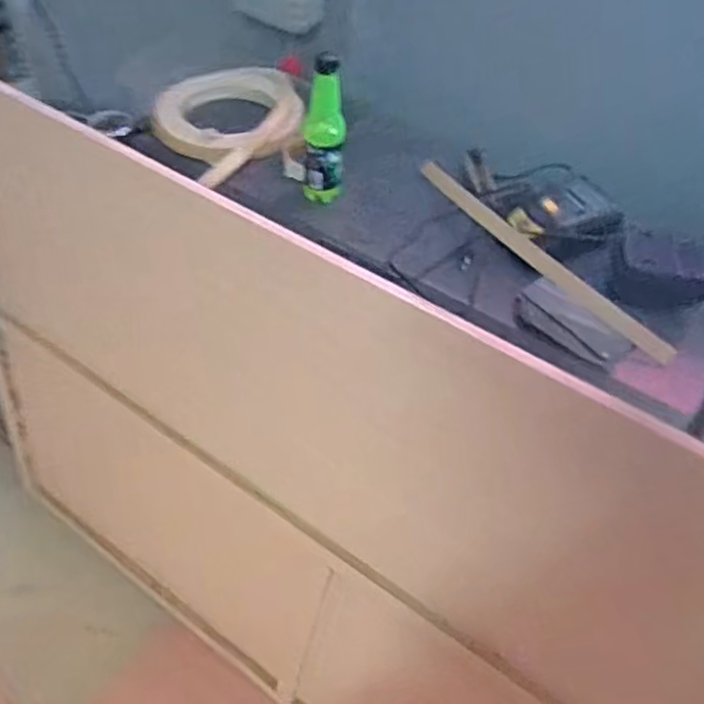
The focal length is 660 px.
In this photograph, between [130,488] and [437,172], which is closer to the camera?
[437,172]

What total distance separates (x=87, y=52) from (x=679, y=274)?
145.5 centimetres

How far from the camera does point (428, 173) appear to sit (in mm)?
1036

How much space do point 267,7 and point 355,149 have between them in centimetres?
46.5

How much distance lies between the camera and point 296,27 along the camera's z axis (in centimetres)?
140.8

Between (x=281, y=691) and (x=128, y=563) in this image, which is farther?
(x=128, y=563)

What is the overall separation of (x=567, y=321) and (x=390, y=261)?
245 mm

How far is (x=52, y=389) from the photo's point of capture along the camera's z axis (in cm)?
136.5

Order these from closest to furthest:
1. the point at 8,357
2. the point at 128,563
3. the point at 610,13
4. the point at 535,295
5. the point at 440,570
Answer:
the point at 535,295 → the point at 440,570 → the point at 610,13 → the point at 8,357 → the point at 128,563

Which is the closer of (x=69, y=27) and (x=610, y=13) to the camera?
(x=610, y=13)

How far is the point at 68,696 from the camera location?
1.354 meters

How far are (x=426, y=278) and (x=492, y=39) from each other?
66.3 centimetres

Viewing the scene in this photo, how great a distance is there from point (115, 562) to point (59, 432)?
13.51 inches

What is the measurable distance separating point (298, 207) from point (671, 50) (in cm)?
66.4

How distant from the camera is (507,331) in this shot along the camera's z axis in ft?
2.855

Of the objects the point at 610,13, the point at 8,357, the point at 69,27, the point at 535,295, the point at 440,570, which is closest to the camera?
the point at 535,295

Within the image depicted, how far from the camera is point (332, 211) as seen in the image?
3.317 ft

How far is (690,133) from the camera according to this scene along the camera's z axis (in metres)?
1.170

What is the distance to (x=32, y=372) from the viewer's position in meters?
1.346

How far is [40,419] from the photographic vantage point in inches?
55.19

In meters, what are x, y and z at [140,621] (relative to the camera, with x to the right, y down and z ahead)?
(-0.486, 0.621, 1.431)

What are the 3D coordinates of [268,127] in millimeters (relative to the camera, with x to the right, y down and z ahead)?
(-135, -353, 1072)

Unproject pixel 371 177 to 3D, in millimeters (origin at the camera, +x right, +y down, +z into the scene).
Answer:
(28, -269, 1062)
